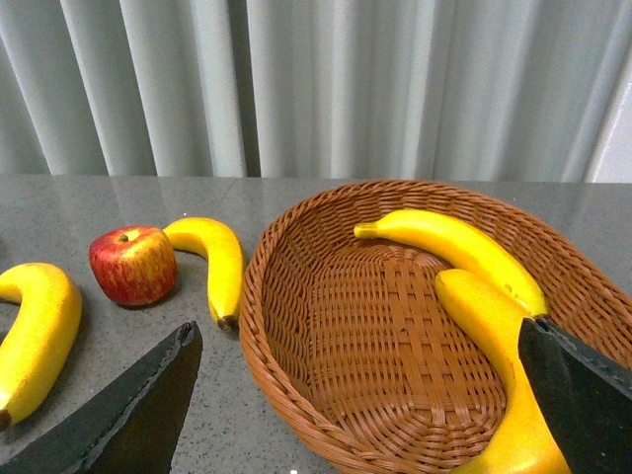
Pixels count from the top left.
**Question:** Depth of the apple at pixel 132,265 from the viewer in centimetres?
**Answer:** Approximately 32.9 cm

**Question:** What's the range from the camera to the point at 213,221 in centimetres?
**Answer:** Approximately 42.3 cm

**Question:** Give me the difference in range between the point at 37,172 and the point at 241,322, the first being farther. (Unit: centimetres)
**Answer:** Approximately 43.5 cm

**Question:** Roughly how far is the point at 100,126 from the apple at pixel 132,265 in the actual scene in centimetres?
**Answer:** Approximately 38.9 cm

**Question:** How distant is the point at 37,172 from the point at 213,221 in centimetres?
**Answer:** Approximately 47.0 cm

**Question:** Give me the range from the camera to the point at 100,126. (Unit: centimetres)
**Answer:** Approximately 60.9 cm

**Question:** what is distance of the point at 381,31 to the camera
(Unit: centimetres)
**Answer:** Approximately 56.0 cm

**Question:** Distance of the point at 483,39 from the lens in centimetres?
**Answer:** Approximately 55.3 cm

